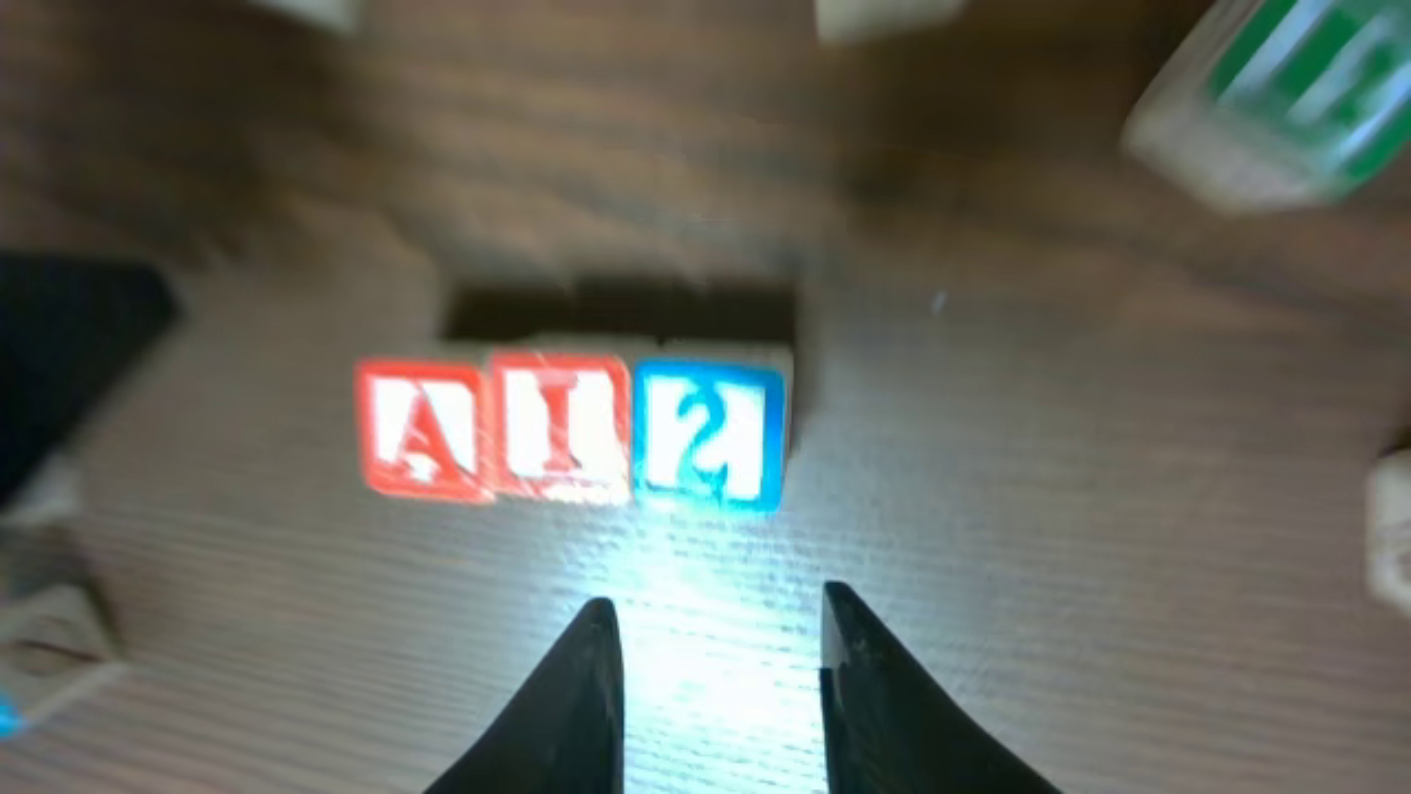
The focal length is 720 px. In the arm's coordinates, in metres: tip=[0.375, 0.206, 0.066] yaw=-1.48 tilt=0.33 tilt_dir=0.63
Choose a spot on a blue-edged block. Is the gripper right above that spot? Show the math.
Blue-edged block: pixel (708, 404)
Spot straight below the gripper: (741, 535)
Error right in the image ≈ -0.007 m
Error up in the image ≈ 0.026 m
Image right, in the arm's axes = (cos(yaw), sin(yaw)) = (cos(-1.48), sin(-1.48)) = (0.091, -0.996)
Image up, in the arm's axes = (-sin(yaw), cos(yaw)) = (0.996, 0.091)
Move = error right × image right + error up × image up = -0.007 × (0.091, -0.996) + 0.026 × (0.996, 0.091) = (0.025, 0.009) m
Target = tip + move = (0.375, 0.206) + (0.025, 0.009) = (0.400, 0.215) m
Length of the move = √(0.025² + 0.009²) = 0.027 m
Lined up (within 0.02 m)? 0.027 ≥ 0.02, so no
